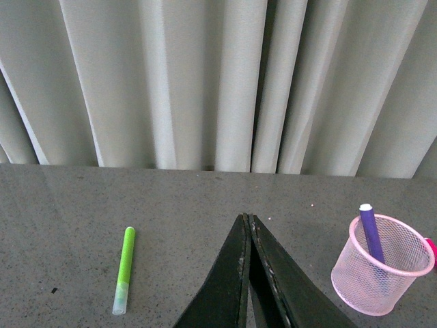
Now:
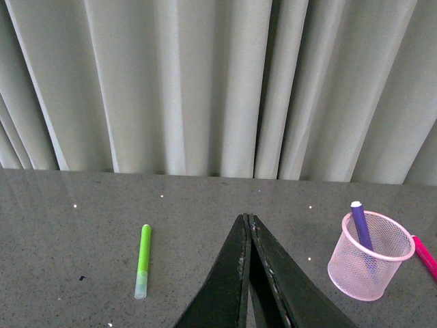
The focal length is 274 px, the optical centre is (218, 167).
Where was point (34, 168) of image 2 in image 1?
[11, 162]
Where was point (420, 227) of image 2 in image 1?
[432, 227]
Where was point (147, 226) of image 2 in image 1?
[130, 228]
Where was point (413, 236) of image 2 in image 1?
[426, 239]
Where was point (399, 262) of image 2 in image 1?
[415, 277]
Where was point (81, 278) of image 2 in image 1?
[53, 290]
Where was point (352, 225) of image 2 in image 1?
[361, 230]
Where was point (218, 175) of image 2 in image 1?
[212, 168]
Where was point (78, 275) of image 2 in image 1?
[50, 286]
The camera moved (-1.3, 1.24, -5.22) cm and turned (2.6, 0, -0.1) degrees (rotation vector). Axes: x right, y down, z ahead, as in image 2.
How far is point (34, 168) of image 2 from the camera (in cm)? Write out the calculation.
Same point in image 1: (11, 162)
Lens distortion: small
Without the rotation = (11, 162) rotated by (-2.6, 0, 0.1) degrees = (11, 174)
Disparity in x = 11 - 34 = -23 px
Pixels from centre = 11 - 218 = -207 px
Depth = (focal length * move right - pixels from centre * move ahead) / disparity = (274 * (-1.3) - (-207) * (-5.22)) / (-23) = (-356.2 - 1080.54) / (-23) = -1436.74 / (-23) = 62.5 cm
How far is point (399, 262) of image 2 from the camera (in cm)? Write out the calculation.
Same point in image 1: (415, 277)
Lens distortion: small
Without the rotation = (415, 277) rotated by (-2.6, 0, 0.1) degrees = (419, 292)
Disparity in y = 292 - 262 = 30 px
Pixels from centre = 292 - 167 = 125 px
Depth = (focal length * move down - pixels from centre * move ahead) / disparity = (274 * 1.24 - 125 * (-5.22)) / 30 = (339.76 - (-652.5)) / 30 = 992.26 / 30 = 33.1 cm
